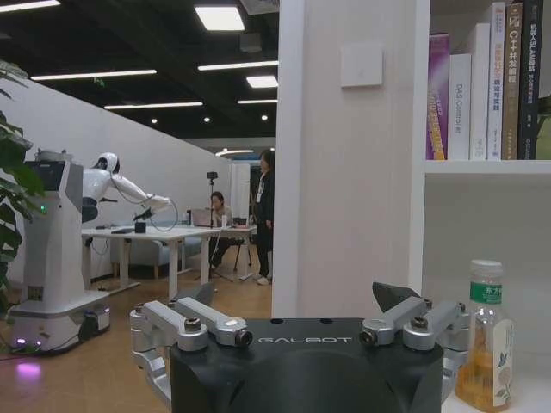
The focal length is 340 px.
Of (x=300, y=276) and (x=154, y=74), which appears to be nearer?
(x=300, y=276)

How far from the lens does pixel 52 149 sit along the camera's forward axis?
11.564 feet

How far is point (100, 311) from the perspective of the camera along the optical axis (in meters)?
2.505

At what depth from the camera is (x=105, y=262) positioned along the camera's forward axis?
13.615 ft

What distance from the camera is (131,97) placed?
7.185 metres

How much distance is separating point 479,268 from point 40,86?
13.620ft

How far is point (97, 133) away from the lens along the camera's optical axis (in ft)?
13.505

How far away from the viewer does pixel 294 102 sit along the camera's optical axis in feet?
2.451

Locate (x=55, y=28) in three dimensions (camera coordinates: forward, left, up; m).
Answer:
(5.633, 3.645, 3.016)

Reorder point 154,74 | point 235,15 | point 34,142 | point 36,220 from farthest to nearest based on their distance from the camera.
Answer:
point 154,74 > point 235,15 > point 34,142 > point 36,220

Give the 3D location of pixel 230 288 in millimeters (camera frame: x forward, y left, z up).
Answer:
(4121, 546, -950)

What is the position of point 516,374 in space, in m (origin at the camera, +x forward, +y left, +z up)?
(0.570, -0.407, -0.278)

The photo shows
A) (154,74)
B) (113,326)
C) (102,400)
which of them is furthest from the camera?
(154,74)

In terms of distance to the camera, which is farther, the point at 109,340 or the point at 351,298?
the point at 109,340

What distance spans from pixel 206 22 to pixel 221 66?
1305 mm

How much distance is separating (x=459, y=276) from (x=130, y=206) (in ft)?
14.403

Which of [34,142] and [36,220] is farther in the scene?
[34,142]

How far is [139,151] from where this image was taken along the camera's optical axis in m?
4.875

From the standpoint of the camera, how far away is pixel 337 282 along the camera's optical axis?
739 mm

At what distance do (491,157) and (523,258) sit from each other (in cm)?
28.2

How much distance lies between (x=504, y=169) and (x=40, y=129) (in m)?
4.046

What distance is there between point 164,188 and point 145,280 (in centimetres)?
169.7

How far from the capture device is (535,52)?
0.484m
